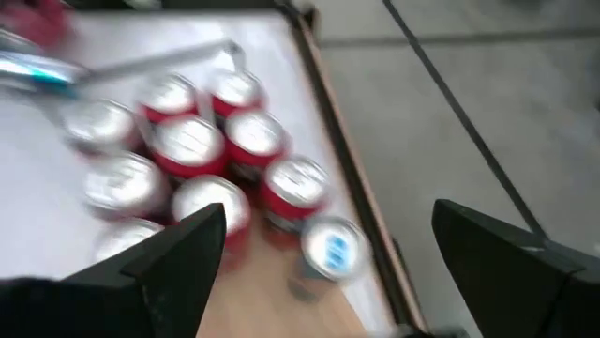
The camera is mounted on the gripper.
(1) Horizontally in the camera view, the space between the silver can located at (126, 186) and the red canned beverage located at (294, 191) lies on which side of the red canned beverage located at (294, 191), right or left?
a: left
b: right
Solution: a
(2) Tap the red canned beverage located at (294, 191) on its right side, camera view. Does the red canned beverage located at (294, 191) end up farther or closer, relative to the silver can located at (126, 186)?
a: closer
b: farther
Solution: a
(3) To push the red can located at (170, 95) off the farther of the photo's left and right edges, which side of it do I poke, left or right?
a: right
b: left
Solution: b
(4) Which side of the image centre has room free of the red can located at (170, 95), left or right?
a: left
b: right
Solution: b
